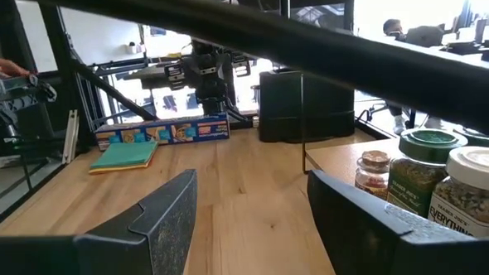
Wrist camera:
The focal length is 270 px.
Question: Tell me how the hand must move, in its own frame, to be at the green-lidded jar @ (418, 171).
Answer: right 14.3 centimetres, down 4.8 centimetres, forward 9.6 centimetres

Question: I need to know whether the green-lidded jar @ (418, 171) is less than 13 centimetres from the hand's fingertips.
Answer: no

